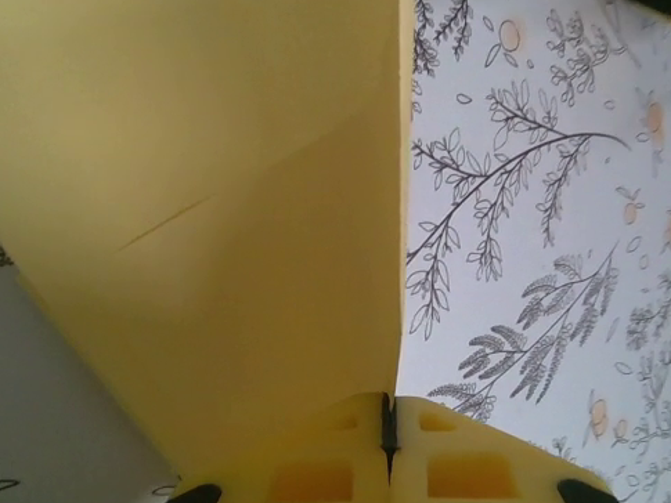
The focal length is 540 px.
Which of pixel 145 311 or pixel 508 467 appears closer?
pixel 508 467

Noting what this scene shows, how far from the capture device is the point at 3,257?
8.4 centimetres

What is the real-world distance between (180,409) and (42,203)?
42 mm

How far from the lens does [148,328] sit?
96 mm

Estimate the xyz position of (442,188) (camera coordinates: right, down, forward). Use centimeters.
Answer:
(2.7, -1.6, 13.5)

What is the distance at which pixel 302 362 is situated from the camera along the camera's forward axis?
11.4cm

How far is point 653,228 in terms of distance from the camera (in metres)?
0.205

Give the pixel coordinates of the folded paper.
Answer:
(208, 143)

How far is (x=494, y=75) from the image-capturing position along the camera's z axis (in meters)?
0.145

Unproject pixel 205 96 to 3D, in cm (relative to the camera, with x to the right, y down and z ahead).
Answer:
(-2.3, -2.8, 9.8)

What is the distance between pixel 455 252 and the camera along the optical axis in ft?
0.458

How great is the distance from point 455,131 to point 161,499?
104 mm

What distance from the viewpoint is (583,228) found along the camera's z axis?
175mm

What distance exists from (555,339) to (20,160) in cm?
15.2

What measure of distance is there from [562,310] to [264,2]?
0.129 metres

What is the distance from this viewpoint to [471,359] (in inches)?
5.74

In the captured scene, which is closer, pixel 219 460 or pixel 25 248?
pixel 25 248

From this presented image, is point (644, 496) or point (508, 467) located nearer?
point (508, 467)
